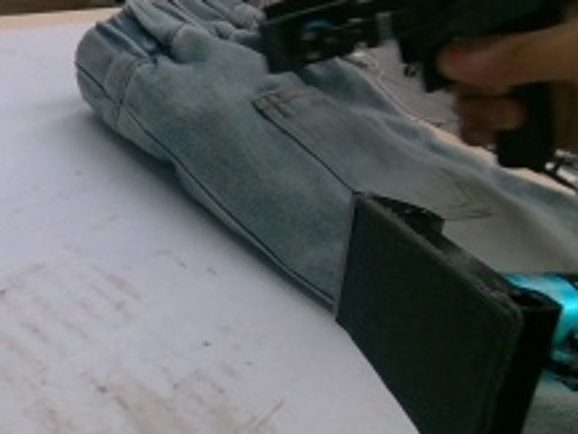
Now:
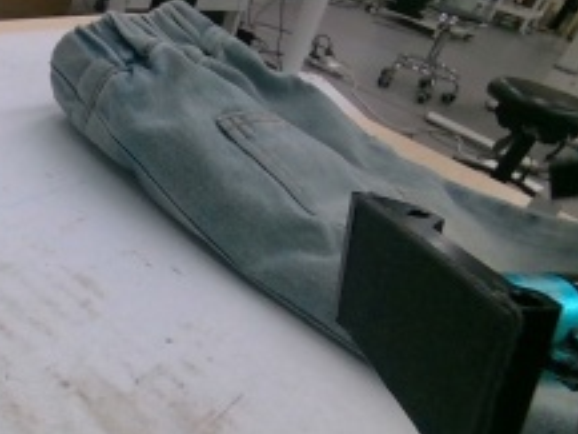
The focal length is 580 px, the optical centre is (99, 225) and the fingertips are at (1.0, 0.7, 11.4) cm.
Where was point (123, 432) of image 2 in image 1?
out of view
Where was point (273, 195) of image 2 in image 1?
[314, 181]
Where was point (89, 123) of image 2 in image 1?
[119, 120]
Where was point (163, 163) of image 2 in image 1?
[198, 155]
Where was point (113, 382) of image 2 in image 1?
[151, 387]
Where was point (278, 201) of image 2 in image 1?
[320, 186]
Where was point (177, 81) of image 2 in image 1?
[206, 61]
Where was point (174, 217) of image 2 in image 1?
[212, 212]
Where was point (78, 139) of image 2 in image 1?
[110, 136]
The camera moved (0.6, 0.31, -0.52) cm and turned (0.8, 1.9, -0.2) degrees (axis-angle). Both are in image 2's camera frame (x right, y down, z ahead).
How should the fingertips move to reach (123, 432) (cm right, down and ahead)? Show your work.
Match in image 1: out of view, so can't triangulate
Depth ≈ 18.5 cm
Right of the camera = (x − centre x) × depth ÷ focal length = (123 − 99) × 18.5 ÷ 580 = 0.8 cm
Down from the camera = (y − centre y) × depth ÷ focal length = (432 − 225) × 18.5 ÷ 580 = 6.6 cm
Offset = (right, down, depth) − fingertips = (0.8, 6.6, 18.5) − (1.0, 0.7, 11.4) = (-0.2, 5.9, 7.1) cm
Between the fingers? no
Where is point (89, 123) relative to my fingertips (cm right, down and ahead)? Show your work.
Match in image 1: (119, 120)
Lens distortion: small
With the camera's turn undone = (119, 120) rotated by (-0.8, -1.9, 0.2) degrees = (100, 128)
Disparity in x = 100 − 89 = 11 px
Pixels from centre = 100 − 99 = 1 px
Depth = (focal length × move right − pixels from centre × move ahead) ÷ disparity = (580 × 0.6 − 1 × (-0.52)) ÷ 11 = (348 − (-0.52)) ÷ 11 = 348.52 ÷ 11 = 31.7 cm
Right of the camera = (x − centre x) × depth ÷ focal length = (89 − 99) × 31.7 ÷ 580 = -0.5 cm
Down from the camera = (y − centre y) × depth ÷ focal length = (123 − 225) × 31.7 ÷ 580 = -5.6 cm
Offset = (right, down, depth) − fingertips = (-0.5, -5.6, 31.7) − (1.0, 0.7, 11.4) = (-1.5, -6.3, 20.3) cm
Between the fingers? no
